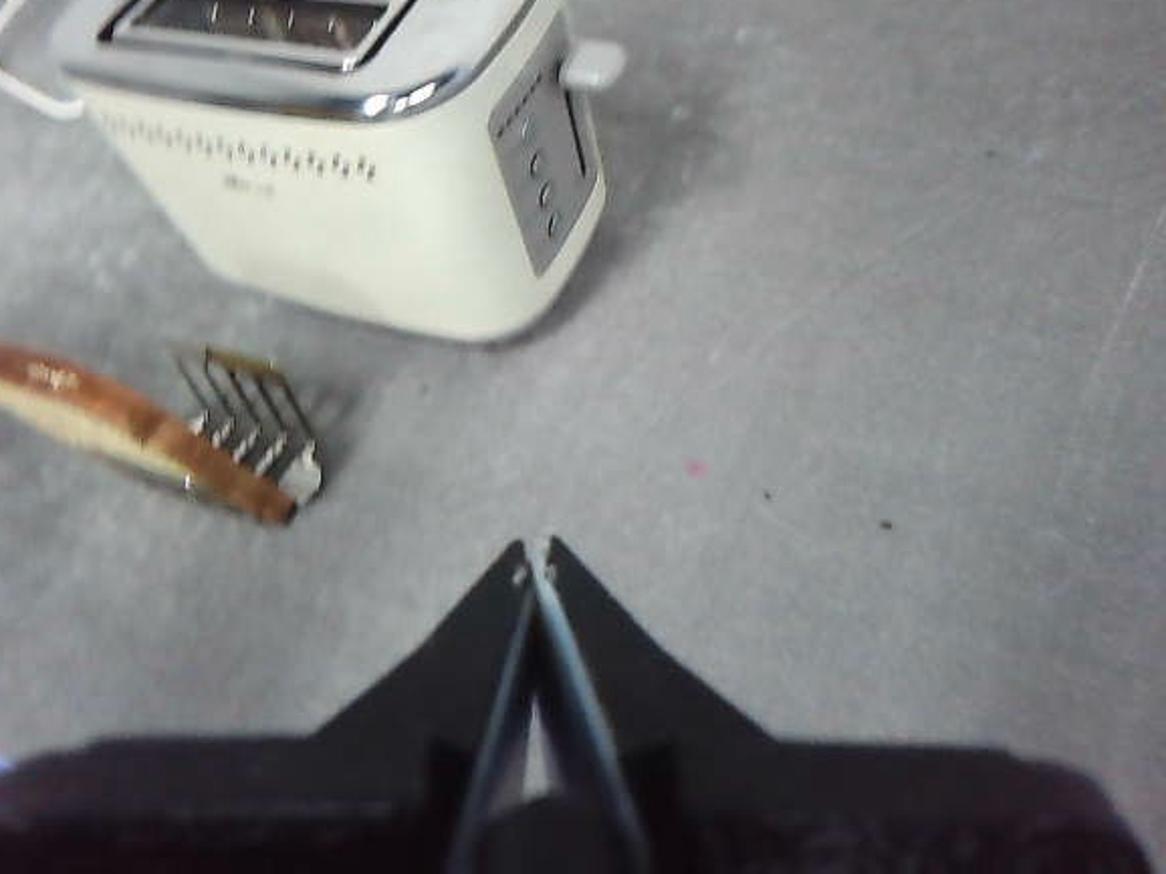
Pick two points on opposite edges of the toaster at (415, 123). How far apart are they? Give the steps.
Real size ≈ 25.1 cm
Opposite edges: (95, 123), (592, 123)
Apparent size = 592 - 95 = 497 px
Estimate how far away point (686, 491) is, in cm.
43.8
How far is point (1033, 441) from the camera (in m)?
0.416
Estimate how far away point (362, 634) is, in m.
0.432
